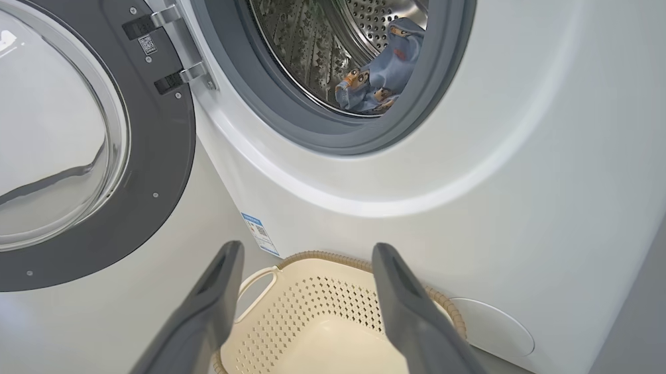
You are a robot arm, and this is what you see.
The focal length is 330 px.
Q1. Point to the steel drum, then give the depth in centimetres. Write 'absent' for anything that's not in the picture.
A1. (378,0), 58.4 cm

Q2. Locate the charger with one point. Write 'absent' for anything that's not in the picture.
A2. absent

Q3. how far behind the spot at pixel (568,184), depth-wise, is the spot at pixel (347,334)? [centimetres]
A3. 27.5 cm

